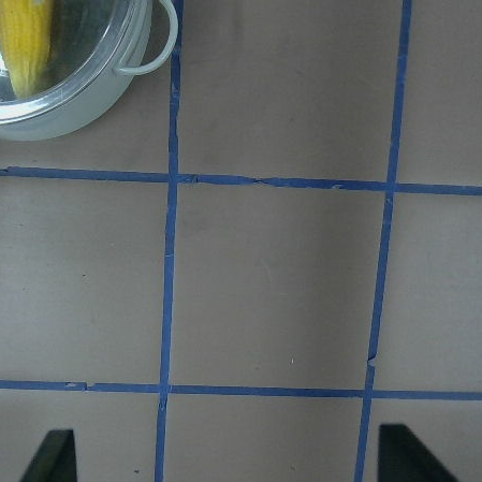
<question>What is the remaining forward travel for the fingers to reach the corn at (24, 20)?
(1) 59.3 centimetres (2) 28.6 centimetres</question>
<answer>(2) 28.6 centimetres</answer>
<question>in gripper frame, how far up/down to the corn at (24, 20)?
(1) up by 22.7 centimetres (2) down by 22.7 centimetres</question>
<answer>(1) up by 22.7 centimetres</answer>
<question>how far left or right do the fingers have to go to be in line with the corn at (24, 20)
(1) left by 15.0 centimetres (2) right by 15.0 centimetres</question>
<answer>(1) left by 15.0 centimetres</answer>
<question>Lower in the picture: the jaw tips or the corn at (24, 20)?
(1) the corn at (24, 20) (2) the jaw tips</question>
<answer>(2) the jaw tips</answer>
